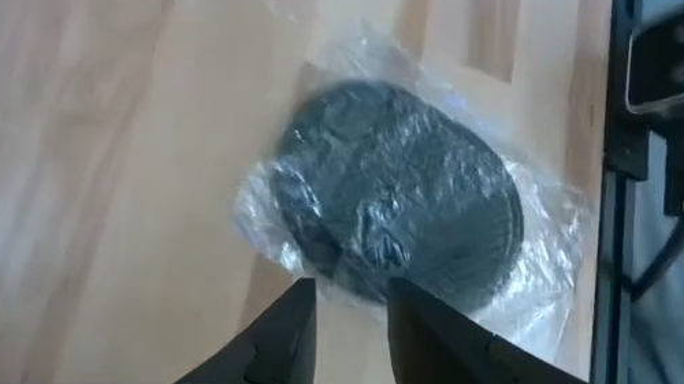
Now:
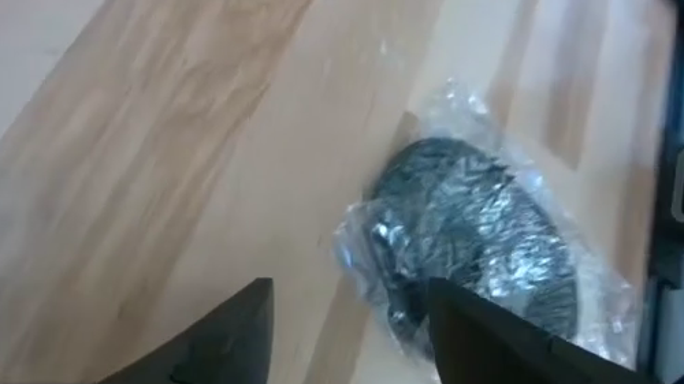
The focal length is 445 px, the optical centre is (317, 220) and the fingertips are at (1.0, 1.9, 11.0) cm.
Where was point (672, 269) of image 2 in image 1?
[630, 162]
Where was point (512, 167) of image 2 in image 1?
[432, 97]
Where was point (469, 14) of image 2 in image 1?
out of view
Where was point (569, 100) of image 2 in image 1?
[495, 9]
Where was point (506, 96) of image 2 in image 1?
[418, 24]
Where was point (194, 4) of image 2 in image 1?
[63, 5]
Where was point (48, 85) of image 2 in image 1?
out of view
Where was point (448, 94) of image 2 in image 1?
[349, 38]
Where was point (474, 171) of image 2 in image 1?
[387, 110]
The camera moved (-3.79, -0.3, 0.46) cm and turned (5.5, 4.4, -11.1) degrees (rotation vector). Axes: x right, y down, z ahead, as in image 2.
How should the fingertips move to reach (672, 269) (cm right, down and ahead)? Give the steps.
Match in image 1: (630, 162)
Lens distortion: small
Corrected for the turn = (630, 162) rotated by (-5.5, -4.4, 11.1) degrees = (582, 261)
Shift in x = 582 - 672 = -90 px
Pixels from centre = 582 - 317 = 265 px
Depth = (focal length * move right - pixels from centre * move ahead) / shift = (445 * (-3.79) - 265 * 0.46) / (-90) = (-1686.55 - 121.9) / (-90) = -1808.45 / (-90) = 20.1 cm
Right of the camera: about 16.3 cm
Down from the camera: about 2.3 cm
Offset = (right, down, depth) - fingertips = (16.3, 2.3, 20.1) - (1.0, 1.9, 11.0) = (15.3, 0.4, 9.1) cm
Would the fingertips close on that exact spot? no
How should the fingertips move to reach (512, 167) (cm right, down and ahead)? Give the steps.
Match in image 1: (432, 97)
Lens distortion: small
Corrected for the turn = (432, 97) rotated by (-5.5, -4.4, 11.1) degrees = (411, 164)
Shift in x = 411 - 512 = -101 px
Pixels from centre = 411 - 317 = 94 px
Depth = (focal length * move right - pixels from centre * move ahead) / shift = (445 * (-3.79) - 94 * 0.46) / (-101) = (-1686.55 - 43.24) / (-101) = -1729.79 / (-101) = 17.1 cm
Right of the camera = (x - centre x) * depth / focal length = (512 - 317) * 17.1 / 445 = 7.5 cm
Down from the camera = (y - centre y) * depth / focal length = (167 - 220) * 17.1 / 445 = -2.0 cm
Offset = (right, down, depth) - fingertips = (7.5, -2.0, 17.1) - (1.0, 1.9, 11.0) = (6.5, -3.9, 6.1) cm
Would the fingertips close on that exact spot? no
